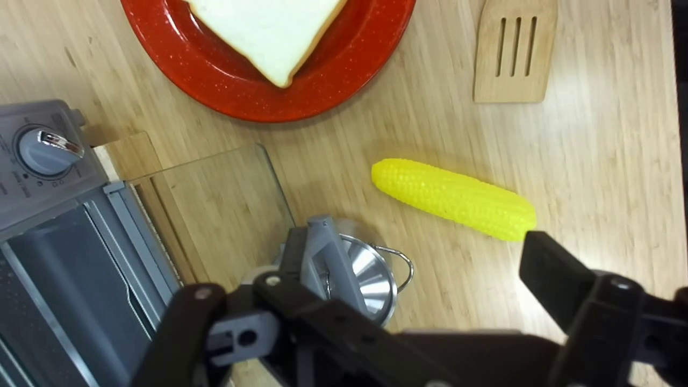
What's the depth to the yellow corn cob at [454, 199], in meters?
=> ~0.349 m
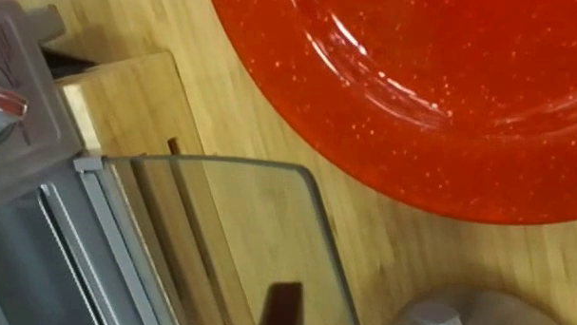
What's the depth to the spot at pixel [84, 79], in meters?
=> ~0.365 m
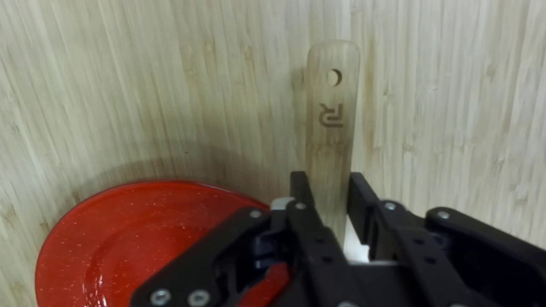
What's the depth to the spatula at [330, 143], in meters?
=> ~0.153 m
